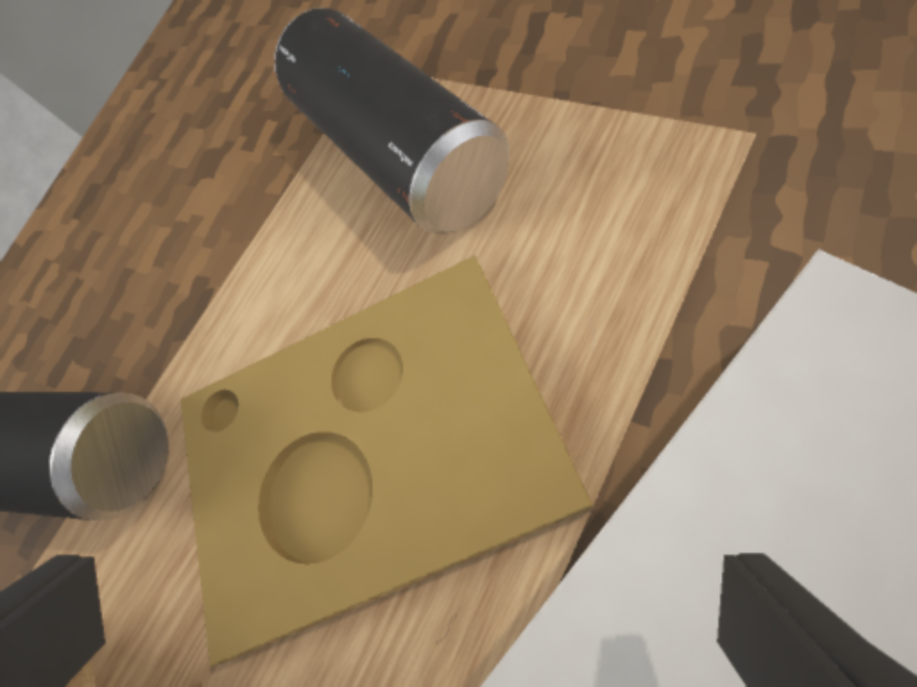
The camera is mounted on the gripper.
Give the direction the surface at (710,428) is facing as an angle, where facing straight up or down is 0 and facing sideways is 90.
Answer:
about 0°
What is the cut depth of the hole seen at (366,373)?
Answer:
about 0.4 cm
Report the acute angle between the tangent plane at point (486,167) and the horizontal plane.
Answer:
about 90°
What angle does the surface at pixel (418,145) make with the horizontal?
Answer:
about 19°
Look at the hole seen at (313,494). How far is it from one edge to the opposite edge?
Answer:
about 5.1 cm
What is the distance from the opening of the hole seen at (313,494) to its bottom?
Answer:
about 0.7 cm
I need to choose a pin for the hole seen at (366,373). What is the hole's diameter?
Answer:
about 3.3 cm
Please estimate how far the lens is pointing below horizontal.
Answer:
about 63°
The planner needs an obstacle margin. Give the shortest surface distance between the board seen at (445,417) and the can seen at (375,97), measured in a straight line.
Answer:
about 1.7 cm
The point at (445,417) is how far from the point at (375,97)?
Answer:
about 13.8 cm
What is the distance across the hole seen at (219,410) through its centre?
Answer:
about 2.0 cm
